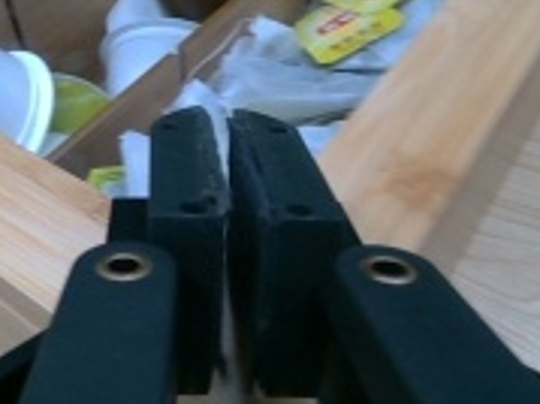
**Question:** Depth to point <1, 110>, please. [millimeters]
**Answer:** 154 millimeters

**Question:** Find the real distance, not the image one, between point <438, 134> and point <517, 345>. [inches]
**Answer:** 4.0 inches

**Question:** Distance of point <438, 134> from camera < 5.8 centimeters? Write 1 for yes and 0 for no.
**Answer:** 0

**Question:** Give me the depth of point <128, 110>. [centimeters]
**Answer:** 15.9 centimeters

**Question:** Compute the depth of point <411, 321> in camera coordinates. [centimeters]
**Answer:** 6.6 centimeters

